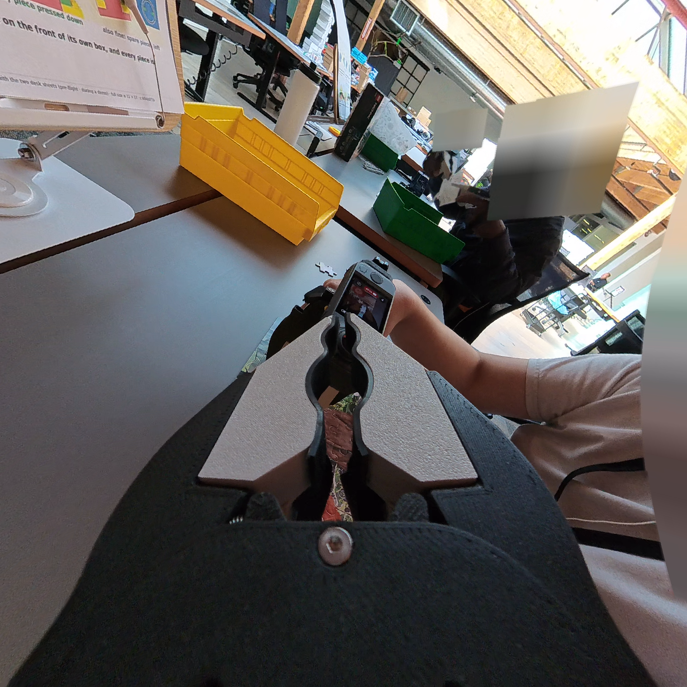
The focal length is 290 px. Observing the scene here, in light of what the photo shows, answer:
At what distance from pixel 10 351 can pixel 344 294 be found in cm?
27.7

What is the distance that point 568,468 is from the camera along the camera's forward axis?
1.261 feet

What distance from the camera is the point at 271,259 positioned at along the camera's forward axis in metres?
0.525

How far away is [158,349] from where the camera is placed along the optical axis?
1.005ft

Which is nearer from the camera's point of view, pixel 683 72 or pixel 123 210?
pixel 123 210

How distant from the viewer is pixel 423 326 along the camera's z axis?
0.367 m

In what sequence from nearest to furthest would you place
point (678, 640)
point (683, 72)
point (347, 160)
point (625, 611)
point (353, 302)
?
point (353, 302)
point (678, 640)
point (625, 611)
point (347, 160)
point (683, 72)

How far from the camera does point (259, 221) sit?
58.6 centimetres

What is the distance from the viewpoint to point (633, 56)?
4.188 meters

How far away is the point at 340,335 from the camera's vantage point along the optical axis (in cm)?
15.9

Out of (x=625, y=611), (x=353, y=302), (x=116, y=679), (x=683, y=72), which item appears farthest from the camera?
(x=683, y=72)

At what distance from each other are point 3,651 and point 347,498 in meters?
0.244

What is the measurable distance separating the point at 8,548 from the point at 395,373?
0.261 m

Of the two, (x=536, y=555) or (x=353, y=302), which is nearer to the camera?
(x=536, y=555)

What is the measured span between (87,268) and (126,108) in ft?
0.549

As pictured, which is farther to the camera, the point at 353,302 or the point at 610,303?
the point at 610,303

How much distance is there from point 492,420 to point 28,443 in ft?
6.583

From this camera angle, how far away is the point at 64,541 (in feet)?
0.628

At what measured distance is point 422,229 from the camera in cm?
91.1

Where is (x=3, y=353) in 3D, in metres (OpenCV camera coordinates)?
(-0.273, 0.008, 0.236)

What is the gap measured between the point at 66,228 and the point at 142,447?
278 mm

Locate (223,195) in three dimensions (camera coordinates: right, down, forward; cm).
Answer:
(-23.3, -29.1, 57.1)

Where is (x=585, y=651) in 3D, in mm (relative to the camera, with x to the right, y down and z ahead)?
(33, 42, 39)
